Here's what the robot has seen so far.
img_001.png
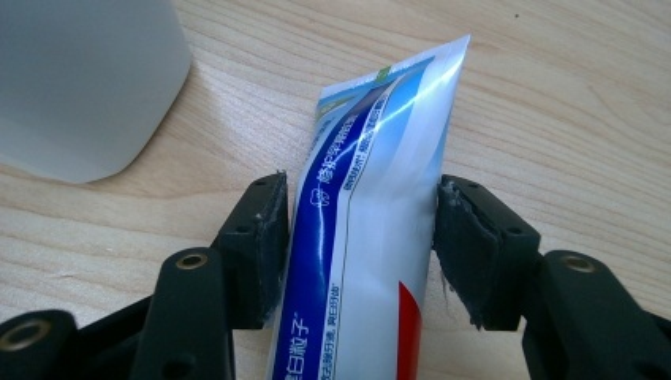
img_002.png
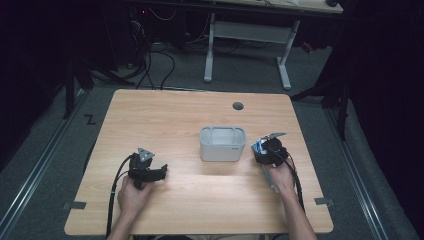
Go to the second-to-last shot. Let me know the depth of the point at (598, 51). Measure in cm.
15.8cm.
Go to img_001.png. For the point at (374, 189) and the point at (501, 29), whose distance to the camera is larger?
The point at (501, 29).
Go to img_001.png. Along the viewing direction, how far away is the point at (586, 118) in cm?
14.7cm.
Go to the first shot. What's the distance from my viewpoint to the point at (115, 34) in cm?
8.5cm.
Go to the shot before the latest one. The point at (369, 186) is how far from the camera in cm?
9.1cm.
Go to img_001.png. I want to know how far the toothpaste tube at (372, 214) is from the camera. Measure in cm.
9.0cm.
